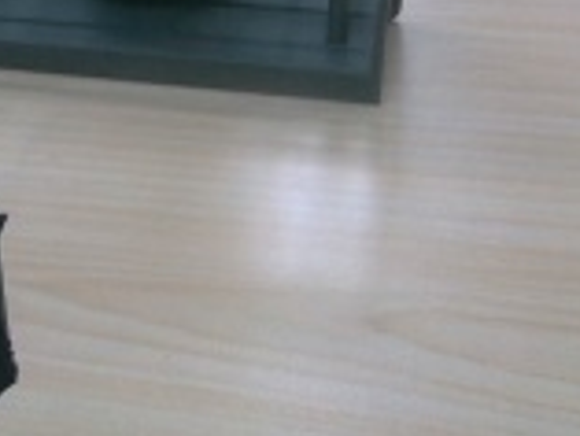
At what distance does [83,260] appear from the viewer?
0.236 metres

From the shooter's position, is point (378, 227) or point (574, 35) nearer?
point (378, 227)

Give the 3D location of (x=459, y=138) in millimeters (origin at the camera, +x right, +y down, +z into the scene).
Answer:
(63, -30, 296)

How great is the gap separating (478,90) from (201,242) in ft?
0.481

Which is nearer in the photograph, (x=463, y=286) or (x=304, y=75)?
(x=463, y=286)

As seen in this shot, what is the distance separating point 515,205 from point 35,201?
156mm

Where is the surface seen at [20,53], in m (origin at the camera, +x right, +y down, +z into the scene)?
(-0.114, -0.070, 0.335)

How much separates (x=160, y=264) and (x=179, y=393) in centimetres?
5.0

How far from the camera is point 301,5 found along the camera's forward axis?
0.338 metres

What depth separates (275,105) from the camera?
12.45 inches

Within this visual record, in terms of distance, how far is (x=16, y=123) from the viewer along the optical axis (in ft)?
0.989

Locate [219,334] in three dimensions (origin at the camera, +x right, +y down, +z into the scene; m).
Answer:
(-0.018, 0.030, 0.212)

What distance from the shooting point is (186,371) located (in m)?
0.202

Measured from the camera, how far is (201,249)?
24.1 centimetres

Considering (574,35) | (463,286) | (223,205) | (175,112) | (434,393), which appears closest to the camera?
(434,393)

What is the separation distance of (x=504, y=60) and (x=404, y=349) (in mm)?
189

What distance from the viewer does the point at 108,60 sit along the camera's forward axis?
1.077ft

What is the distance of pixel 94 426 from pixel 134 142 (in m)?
0.130

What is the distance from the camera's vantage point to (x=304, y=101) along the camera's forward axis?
0.318 m

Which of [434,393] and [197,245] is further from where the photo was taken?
[197,245]

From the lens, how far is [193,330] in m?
0.214

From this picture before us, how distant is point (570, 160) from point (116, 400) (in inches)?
7.07

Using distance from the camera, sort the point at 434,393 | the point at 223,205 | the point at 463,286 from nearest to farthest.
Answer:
the point at 434,393, the point at 463,286, the point at 223,205
